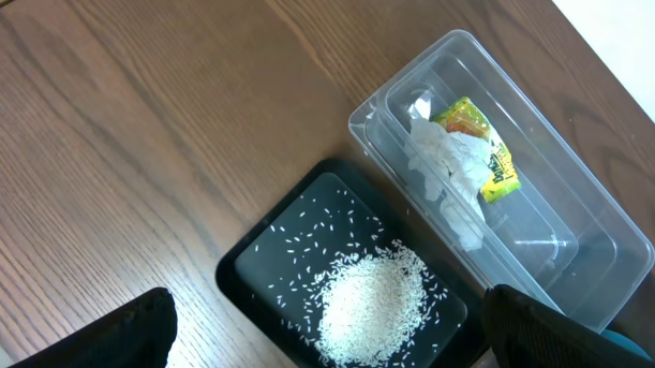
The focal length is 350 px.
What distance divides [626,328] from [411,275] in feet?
1.009

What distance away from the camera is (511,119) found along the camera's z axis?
39.1cm

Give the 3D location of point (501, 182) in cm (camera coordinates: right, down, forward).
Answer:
(20.9, -0.1, 41.7)

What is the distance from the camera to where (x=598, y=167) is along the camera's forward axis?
483mm

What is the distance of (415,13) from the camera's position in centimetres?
46.4

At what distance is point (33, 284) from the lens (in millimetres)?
352

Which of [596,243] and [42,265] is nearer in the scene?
[42,265]

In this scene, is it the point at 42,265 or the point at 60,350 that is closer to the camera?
the point at 60,350

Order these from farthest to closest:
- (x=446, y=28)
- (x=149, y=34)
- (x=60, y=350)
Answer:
(x=446, y=28) → (x=149, y=34) → (x=60, y=350)

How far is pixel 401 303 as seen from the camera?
40.8cm

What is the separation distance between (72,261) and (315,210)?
0.262m

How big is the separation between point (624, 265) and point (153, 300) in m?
0.463

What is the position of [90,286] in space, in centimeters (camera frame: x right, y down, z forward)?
(-24.7, 10.7, 36.0)

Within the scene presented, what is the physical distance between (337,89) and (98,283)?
342 mm

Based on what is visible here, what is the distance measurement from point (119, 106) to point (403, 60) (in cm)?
34.7

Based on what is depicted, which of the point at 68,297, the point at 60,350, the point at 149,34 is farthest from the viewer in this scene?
the point at 149,34

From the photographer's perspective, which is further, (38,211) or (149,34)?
(149,34)

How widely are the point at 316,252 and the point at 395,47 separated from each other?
0.280 meters

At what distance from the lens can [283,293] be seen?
38.8 centimetres

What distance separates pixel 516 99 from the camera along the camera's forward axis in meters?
0.365

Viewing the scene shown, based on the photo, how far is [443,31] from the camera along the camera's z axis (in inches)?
18.41

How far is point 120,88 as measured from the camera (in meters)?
0.390

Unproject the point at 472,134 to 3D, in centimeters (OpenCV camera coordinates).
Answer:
(16.8, -5.7, 40.3)
